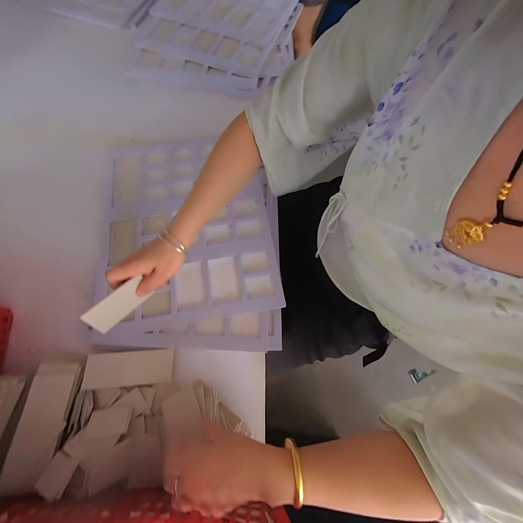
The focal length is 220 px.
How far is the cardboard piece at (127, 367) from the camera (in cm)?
38.8
